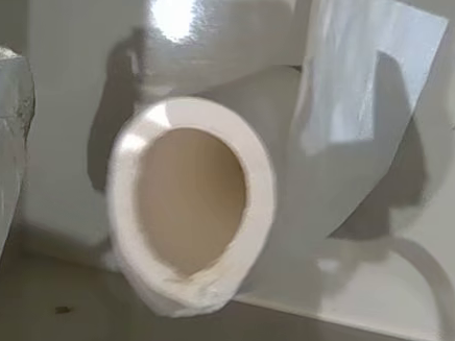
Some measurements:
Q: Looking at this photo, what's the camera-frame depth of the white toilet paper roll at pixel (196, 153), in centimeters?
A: 21.1 cm
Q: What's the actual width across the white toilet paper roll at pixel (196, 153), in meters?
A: 0.051 m
